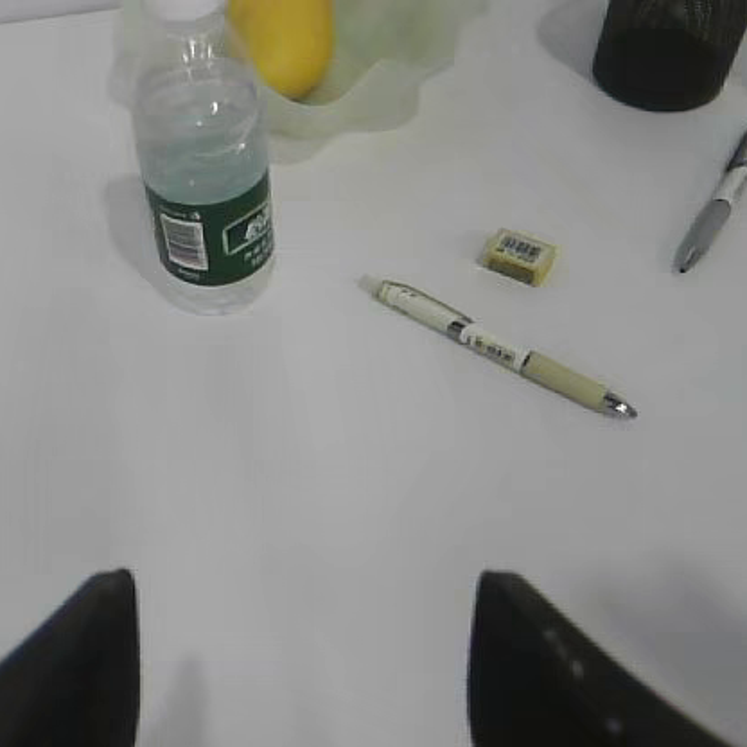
teleop check: sideways distance from claw to the bottle, in cm? Roughly is fine. Don't use digits.
Answer: Left by four centimetres
To grab the pen at (403,297), do I steer left or right?
Answer: Right
Ignoring left-right and up-down, how far ahead of the fingers along the approach axis is the pen at (403,297), in cm? Roughly is fine. Don't use digits.
Answer: Thirty-four centimetres
Please estimate how far the yellow eraser at (516,255) lies ahead of the gripper tips along its pointing axis. (in cm) Roughly is fine. Don't use digits.
Answer: Thirty-five centimetres
